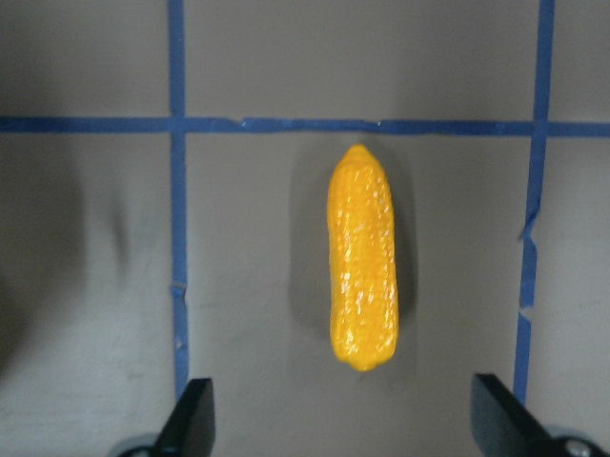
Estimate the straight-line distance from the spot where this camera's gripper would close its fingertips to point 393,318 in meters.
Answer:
0.106

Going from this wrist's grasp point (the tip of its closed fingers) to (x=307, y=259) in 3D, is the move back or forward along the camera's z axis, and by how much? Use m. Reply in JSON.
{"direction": "forward", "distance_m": 0.124}

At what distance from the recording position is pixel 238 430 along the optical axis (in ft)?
0.974

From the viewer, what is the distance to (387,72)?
0.269 metres

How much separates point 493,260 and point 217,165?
187mm

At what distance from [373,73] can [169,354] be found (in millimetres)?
222

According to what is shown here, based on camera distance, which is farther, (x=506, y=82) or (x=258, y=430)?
(x=258, y=430)

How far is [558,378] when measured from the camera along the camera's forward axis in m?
0.298

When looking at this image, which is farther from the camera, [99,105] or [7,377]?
[7,377]

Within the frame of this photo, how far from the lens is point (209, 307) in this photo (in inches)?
11.25

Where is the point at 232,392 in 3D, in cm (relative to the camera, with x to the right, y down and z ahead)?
(-5.2, 11.2, 29.3)

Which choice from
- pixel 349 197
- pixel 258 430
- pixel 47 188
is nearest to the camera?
pixel 349 197

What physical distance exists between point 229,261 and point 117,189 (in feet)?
0.269

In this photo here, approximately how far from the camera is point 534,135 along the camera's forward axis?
277 millimetres

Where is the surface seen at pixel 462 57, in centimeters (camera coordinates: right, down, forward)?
(9.3, -10.3, 26.9)

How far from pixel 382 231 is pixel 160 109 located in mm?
153

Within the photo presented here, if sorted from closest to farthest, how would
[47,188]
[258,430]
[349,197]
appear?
[349,197] → [47,188] → [258,430]

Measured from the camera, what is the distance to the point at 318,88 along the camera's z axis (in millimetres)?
270

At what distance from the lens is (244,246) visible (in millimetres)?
281

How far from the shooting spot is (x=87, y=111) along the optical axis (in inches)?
10.54

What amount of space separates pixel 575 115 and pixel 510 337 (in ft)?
0.488

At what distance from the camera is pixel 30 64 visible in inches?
10.34

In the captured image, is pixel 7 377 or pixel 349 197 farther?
pixel 7 377

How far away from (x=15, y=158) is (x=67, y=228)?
5.2cm

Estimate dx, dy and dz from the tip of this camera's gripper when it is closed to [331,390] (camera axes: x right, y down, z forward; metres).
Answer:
(0.003, 0.051, 0.135)

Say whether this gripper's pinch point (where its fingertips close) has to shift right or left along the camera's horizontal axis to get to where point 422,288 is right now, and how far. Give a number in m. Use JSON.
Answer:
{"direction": "right", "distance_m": 0.062}

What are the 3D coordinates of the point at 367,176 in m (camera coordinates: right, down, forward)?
(0.032, -0.028, 0.252)
